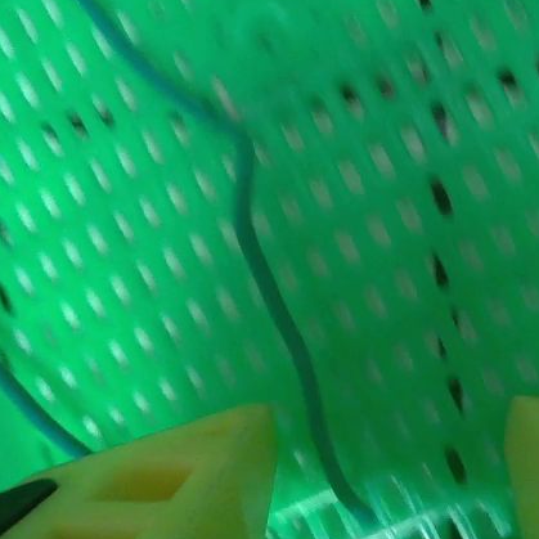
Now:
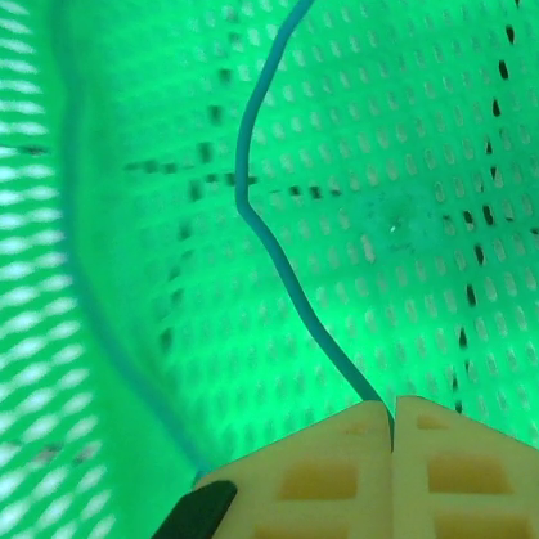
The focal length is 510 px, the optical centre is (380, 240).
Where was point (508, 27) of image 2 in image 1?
out of view
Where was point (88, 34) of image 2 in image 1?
out of view
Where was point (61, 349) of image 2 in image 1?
out of view
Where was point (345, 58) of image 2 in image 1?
out of view
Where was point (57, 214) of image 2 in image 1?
out of view
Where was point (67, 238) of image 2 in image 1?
out of view
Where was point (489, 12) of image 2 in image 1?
out of view
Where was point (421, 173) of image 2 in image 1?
[316, 0]
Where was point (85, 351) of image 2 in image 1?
out of view
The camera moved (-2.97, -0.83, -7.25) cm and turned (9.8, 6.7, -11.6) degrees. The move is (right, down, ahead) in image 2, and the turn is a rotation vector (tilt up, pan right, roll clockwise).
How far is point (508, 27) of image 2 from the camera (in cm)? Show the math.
In image 1: out of view, so can't triangulate
Depth: about 17.9 cm
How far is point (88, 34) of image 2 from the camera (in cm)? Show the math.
In image 1: out of view, so can't triangulate
Depth: about 17.9 cm
